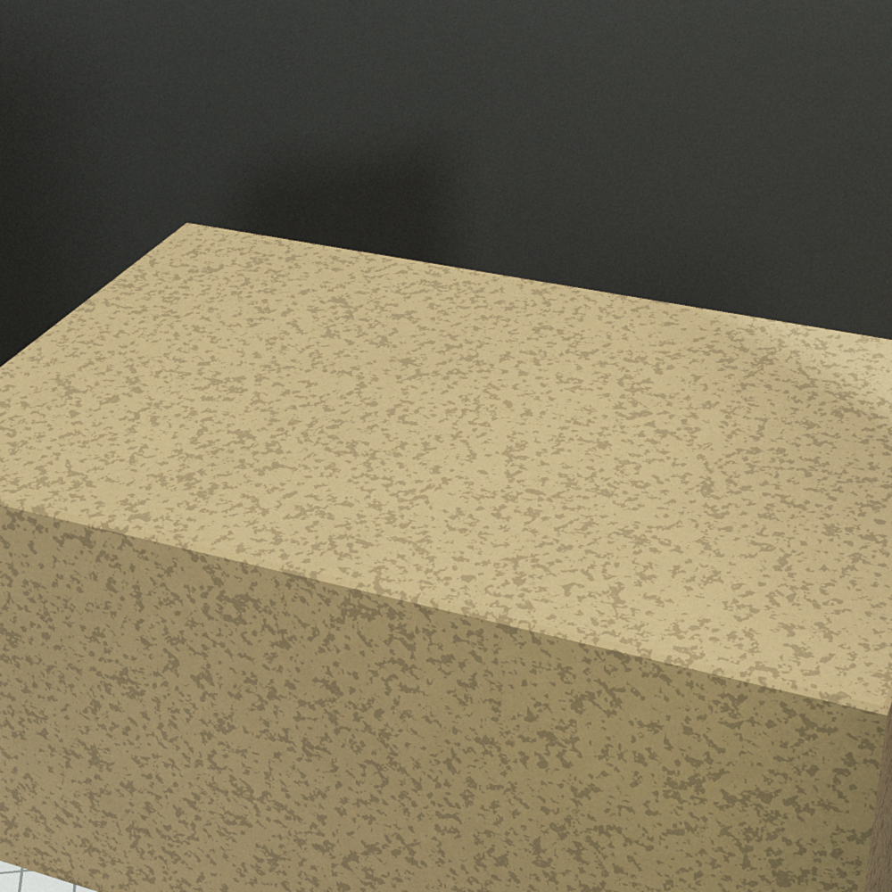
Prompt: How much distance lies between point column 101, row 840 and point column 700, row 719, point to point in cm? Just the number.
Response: 13.0

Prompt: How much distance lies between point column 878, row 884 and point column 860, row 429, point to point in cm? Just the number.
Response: 7.8

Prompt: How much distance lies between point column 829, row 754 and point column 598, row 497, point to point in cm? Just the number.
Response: 6.2

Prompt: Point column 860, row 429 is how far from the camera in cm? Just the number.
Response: 32.2

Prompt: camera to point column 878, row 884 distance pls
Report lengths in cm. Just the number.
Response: 29.7

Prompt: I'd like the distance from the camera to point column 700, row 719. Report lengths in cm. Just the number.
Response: 27.1

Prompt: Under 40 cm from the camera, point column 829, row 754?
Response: Yes.

